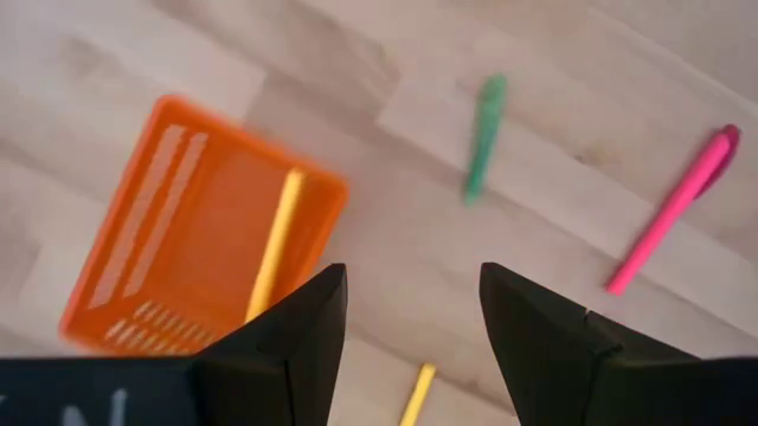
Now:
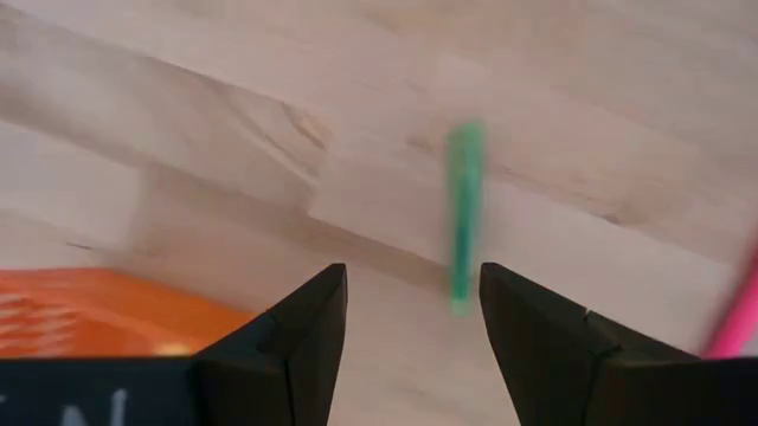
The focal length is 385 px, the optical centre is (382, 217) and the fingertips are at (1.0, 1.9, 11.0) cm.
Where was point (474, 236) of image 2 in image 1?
[489, 155]
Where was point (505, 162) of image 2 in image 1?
[517, 108]
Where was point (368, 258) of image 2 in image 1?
[414, 159]
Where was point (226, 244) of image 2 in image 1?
[315, 134]
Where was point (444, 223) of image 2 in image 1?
[469, 143]
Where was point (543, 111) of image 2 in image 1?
[547, 78]
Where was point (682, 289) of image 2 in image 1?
[619, 215]
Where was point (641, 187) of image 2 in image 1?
[602, 141]
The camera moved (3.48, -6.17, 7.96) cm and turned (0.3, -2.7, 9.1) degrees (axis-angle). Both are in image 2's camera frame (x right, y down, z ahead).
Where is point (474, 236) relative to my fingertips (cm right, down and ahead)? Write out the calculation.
In image 1: (489, 155)
Lens distortion: small
Corrected for the turn = (489, 155) rotated by (-0.3, 2.7, -9.1) degrees = (497, 138)
Parallax in y = 138 − 236 = -98 px
Pixels from centre = 138 − 217 = -79 px
Depth = (focal length × move down − pixels from centre × move ahead) / parallax = (385 × (-6.17) − (-79) × 7.96) / (-98) = (-2375.45 − (-628.84)) / (-98) = -1746.61 / (-98) = 17.8 cm
Right of the camera = (x − centre x) × depth / focal length = (474 − 382) × 17.8 / 385 = 4.3 cm
Down from the camera = (y − centre y) × depth / focal length = (236 − 217) × 17.8 / 385 = 0.9 cm
Offset = (right, down, depth) − fingertips = (4.3, 0.9, 17.8) − (1.0, 1.9, 11.0) = (3.3, -1.0, 6.8) cm
Would closing now pinch that exact spot? no
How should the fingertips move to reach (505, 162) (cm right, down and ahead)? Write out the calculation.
In image 1: (517, 108)
Lens distortion: small
Corrected for the turn = (517, 108) rotated by (-0.3, 2.7, -9.1) degrees = (518, 87)
Parallax in y = 87 − 162 = -75 px
Pixels from centre = 87 − 217 = -130 px
Depth = (focal length × move down − pixels from centre × move ahead) / parallax = (385 × (-6.17) − (-130) × 7.96) / (-75) = (-2375.45 − (-1034.8)) / (-75) = -1340.65 / (-75) = 17.9 cm
Right of the camera = (x − centre x) × depth / focal length = (505 − 382) × 17.9 / 385 = 5.7 cm
Down from the camera = (y − centre y) × depth / focal length = (162 − 217) × 17.9 / 385 = -2.6 cm
Offset = (right, down, depth) − fingertips = (5.7, -2.6, 17.9) − (1.0, 1.9, 11.0) = (4.7, -4.5, 6.9) cm
Would closing now pinch that exact spot? no
